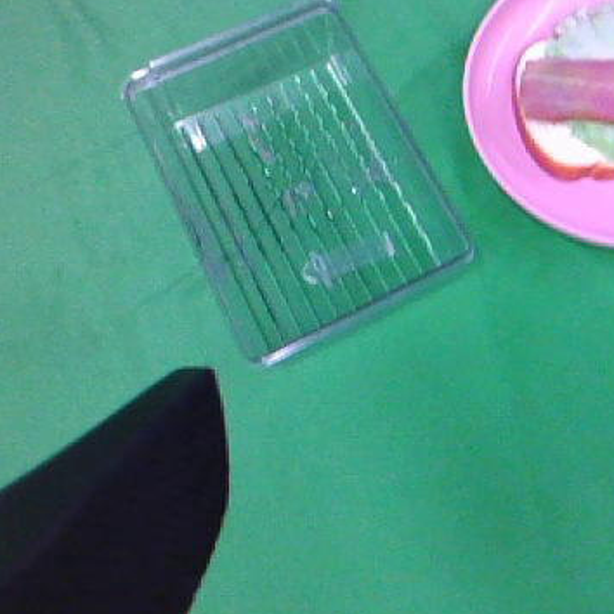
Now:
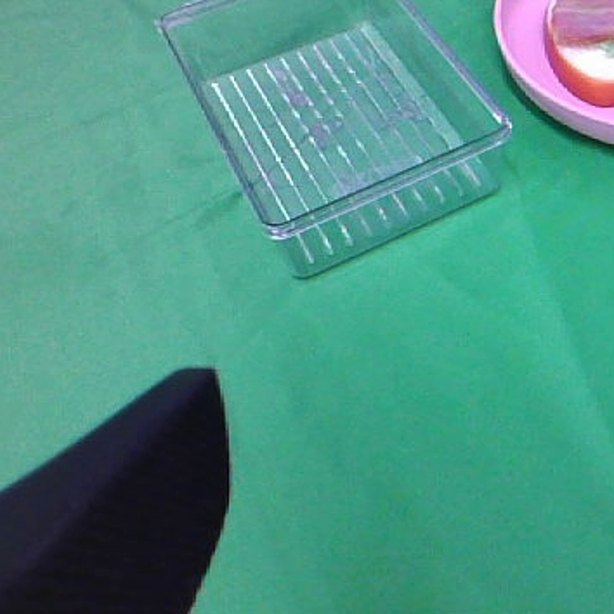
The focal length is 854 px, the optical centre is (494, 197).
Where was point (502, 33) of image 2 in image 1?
[470, 106]
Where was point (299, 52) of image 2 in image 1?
[265, 92]
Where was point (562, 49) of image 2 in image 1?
[529, 123]
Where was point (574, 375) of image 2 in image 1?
[520, 478]
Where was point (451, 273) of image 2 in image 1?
[416, 366]
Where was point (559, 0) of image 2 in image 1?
[529, 63]
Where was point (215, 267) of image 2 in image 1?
[200, 352]
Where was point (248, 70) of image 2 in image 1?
[216, 113]
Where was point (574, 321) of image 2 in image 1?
[523, 423]
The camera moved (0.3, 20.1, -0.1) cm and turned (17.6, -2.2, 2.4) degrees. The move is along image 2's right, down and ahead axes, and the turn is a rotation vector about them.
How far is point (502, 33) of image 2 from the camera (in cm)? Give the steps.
In image 1: (470, 106)
Lens distortion: small
With the camera's turn undone = (470, 106) rotated by (-17.6, 2.2, -2.4) degrees = (505, 371)
Disparity in y = 371 - 33 = 338 px
Pixels from centre = 371 - 197 = 174 px
Depth = (focal length * move down - pixels from centre * move ahead) / disparity = (854 * 20.1 - 174 * (-0.1)) / 338 = (17165.4 - (-17.4)) / 338 = 17182.8 / 338 = 50.8 cm
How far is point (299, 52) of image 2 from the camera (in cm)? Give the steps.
In image 1: (265, 92)
Lens distortion: small
With the camera's turn undone = (265, 92) rotated by (-17.6, 2.2, -2.4) degrees = (299, 365)
Disparity in y = 365 - 52 = 313 px
Pixels from centre = 365 - 197 = 168 px
Depth = (focal length * move down - pixels from centre * move ahead) / disparity = (854 * 20.1 - 168 * (-0.1)) / 313 = (17165.4 - (-16.8)) / 313 = 17182.2 / 313 = 54.9 cm
